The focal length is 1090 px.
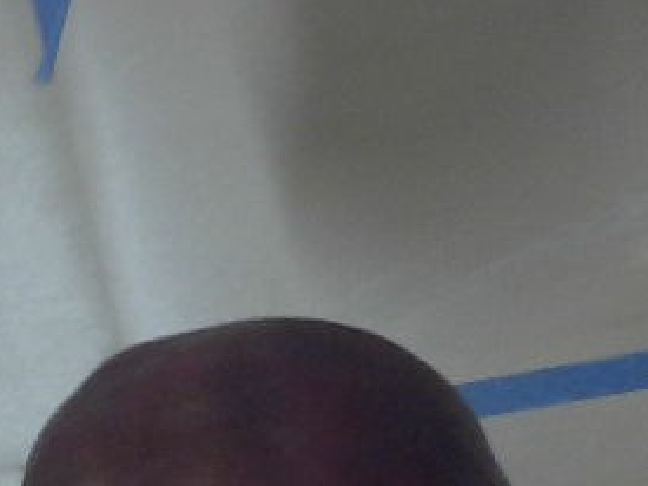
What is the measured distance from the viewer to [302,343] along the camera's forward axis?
0.15 m

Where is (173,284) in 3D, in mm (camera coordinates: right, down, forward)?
(-39, 11, 281)

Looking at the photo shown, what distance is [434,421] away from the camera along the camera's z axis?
145mm

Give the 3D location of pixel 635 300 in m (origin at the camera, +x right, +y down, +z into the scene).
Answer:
(0.077, 0.014, 0.286)

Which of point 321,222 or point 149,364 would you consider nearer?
point 149,364

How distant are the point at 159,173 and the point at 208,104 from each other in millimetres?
22

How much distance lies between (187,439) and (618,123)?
0.17 m

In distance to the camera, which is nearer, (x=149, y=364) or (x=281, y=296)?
(x=149, y=364)

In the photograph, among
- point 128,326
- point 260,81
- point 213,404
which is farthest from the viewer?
point 128,326

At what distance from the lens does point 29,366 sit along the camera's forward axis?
0.944 ft

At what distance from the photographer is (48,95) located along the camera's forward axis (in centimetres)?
26.4

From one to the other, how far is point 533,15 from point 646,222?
0.06 meters

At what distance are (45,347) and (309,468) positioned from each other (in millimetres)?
173

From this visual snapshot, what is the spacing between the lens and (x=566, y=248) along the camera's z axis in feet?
0.92

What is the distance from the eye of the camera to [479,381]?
292mm

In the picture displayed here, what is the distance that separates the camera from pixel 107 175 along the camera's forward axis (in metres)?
0.27

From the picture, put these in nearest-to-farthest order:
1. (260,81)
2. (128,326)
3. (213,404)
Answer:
(213,404) < (260,81) < (128,326)

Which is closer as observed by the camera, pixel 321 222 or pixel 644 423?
pixel 321 222

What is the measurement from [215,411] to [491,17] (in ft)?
0.51

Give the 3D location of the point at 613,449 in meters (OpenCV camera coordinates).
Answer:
(0.075, 0.053, 0.299)

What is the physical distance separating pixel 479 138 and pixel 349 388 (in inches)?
5.49

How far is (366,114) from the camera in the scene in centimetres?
26.8

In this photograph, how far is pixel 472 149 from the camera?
272mm
